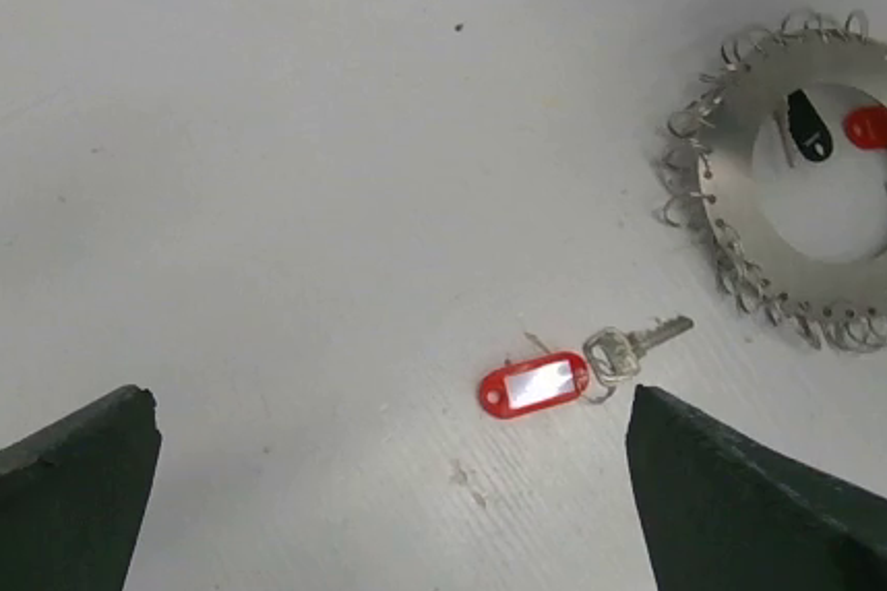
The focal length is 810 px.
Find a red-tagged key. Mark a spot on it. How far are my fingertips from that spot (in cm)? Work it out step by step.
Where the fingertips would meet: pixel (394, 400), depth: about 14.9 cm
Red-tagged key: pixel (524, 387), depth: about 35.0 cm
Forward = object depth - fingertip depth = 35.0 - 14.9 = 20.1 cm
Right of the fingertips: about 5.6 cm
Down from the fingertips: about 1.9 cm
Distance = sqrt(forward^2 + right^2 + down^2) = sqrt(20.1^2 + 5.6^2 + 1.9^2) = 21.0 cm
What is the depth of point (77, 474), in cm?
11.1
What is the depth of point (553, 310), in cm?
36.6
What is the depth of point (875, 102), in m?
0.40
